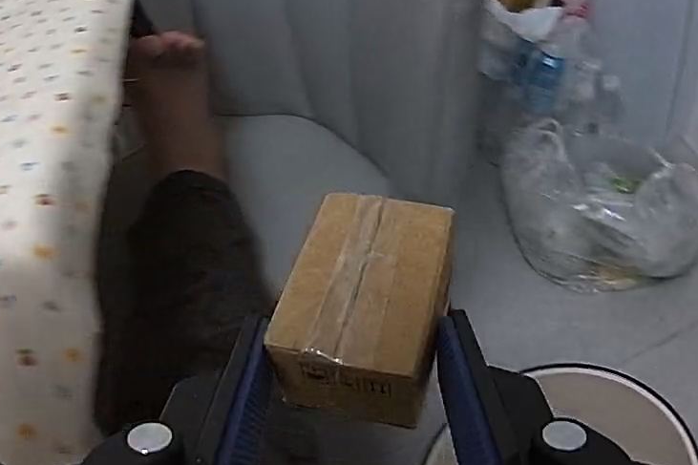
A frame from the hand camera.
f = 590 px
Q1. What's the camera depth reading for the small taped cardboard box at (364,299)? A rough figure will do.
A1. Approximately 119 mm.

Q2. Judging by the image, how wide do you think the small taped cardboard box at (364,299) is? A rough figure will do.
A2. Approximately 32 mm.

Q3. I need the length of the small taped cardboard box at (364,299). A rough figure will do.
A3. Approximately 49 mm.

